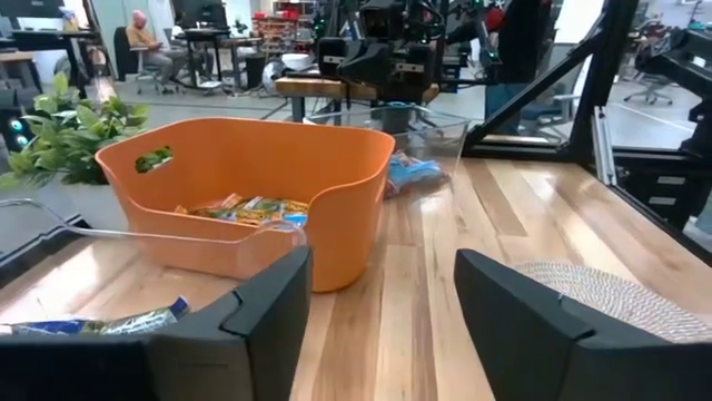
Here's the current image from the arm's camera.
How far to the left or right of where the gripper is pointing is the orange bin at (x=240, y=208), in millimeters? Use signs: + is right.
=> -156
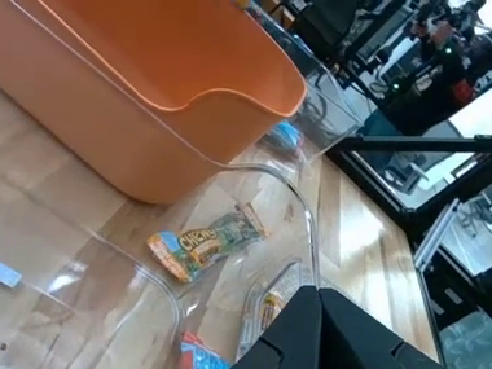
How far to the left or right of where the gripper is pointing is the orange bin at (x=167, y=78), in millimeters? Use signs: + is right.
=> -125
